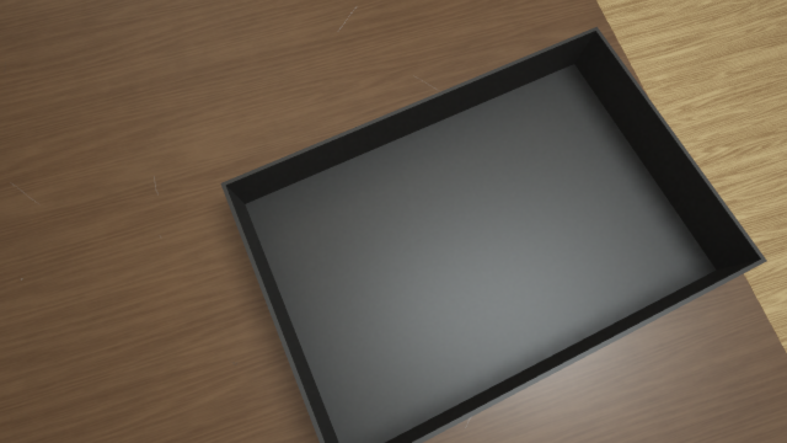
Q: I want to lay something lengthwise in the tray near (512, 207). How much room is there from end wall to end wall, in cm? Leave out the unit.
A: 33
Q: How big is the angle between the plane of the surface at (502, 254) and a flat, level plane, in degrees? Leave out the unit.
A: 0
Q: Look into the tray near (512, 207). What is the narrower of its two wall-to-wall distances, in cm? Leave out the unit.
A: 22
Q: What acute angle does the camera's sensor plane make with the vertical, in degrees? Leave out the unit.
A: 74
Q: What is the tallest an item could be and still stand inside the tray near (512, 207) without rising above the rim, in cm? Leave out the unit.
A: 4
